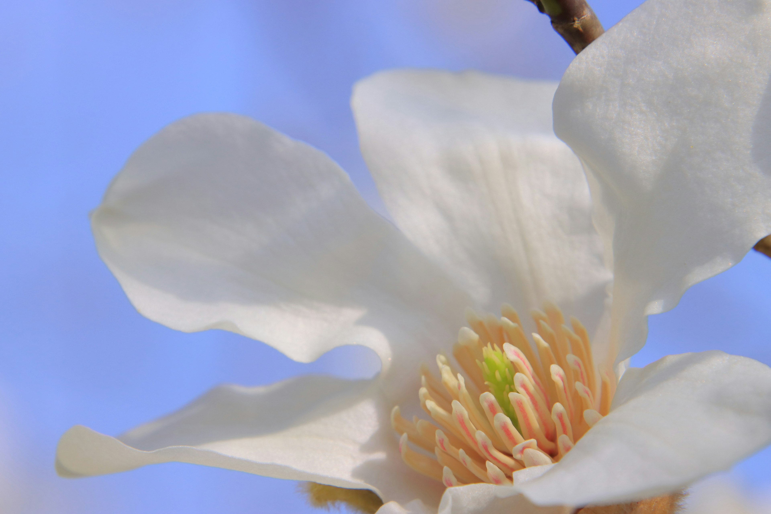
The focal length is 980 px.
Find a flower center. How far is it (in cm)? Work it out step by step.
Pixel: (505, 399)
Endpoints: (403, 459), (590, 350)
Apparent span = sqrt((590 - 403)^2 + (459 - 350)^2) = 216 px
Real span ≈ 2.5 cm
Depth = focal length * real span / apparent span = 980 * 2.5 / 216 = 11.3 cm
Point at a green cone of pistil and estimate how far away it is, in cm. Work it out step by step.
Pixel: (500, 379)
Endpoints: (489, 345), (517, 429)
Apparent span = sqrt((517 - 489)^2 + (429 - 345)^2) = 89 px
Real span ≈ 1.0 cm
Depth = focal length * real span / apparent span = 980 * 1.0 / 89 = 11.0 cm
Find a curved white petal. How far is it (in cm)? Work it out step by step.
Pixel: (266, 437)
Endpoints: (62, 437), (442, 486)
Apparent span = sqrt((442 - 62)^2 + (486 - 437)^2) = 383 px
Real span ≈ 4.5 cm
Depth = focal length * real span / apparent span = 980 * 4.5 / 383 = 11.5 cm
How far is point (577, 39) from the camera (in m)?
0.106
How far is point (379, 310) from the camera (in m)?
0.122
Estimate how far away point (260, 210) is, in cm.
11.7
